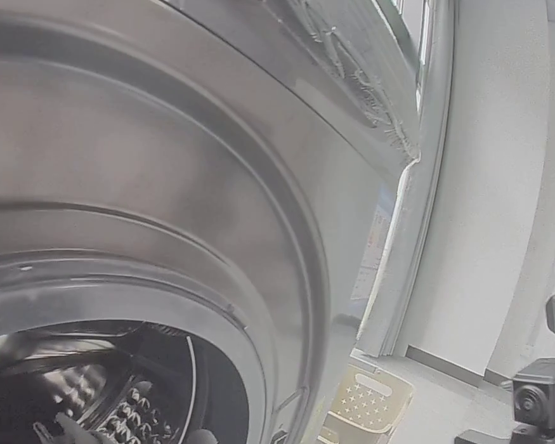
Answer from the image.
farther from viewpoint the surface at (9, 269) vs the surface at (215, 150) ... the surface at (215, 150)
viewer distance to the surface at (274, 198) ... 0.17 m
the surface at (110, 75) / the surface at (280, 11) distance ... 0.08 m
3D distance between the surface at (274, 198) and the surface at (215, 150) ... 0.05 m
lens-to-surface at (193, 156) distance ... 0.13 m
